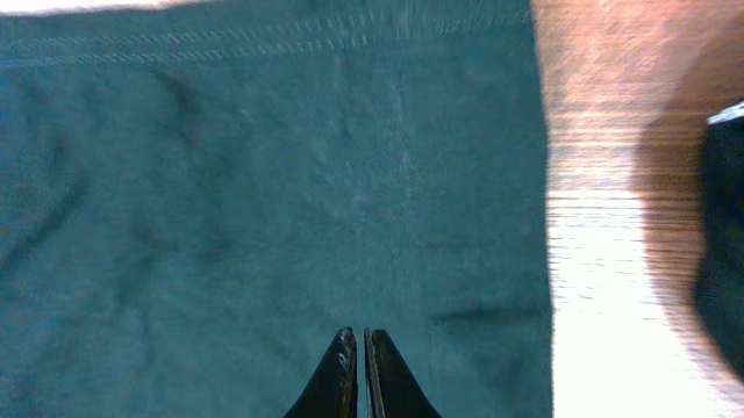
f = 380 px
From the jaws, how far left or right is the dark cloth at pixel (719, 288)? Tell me briefly.
It's 11 centimetres right.
Would a 4 centimetres advance of the TCP along its approach vector fall short of the dark cloth at pixel (719, 288)?
No
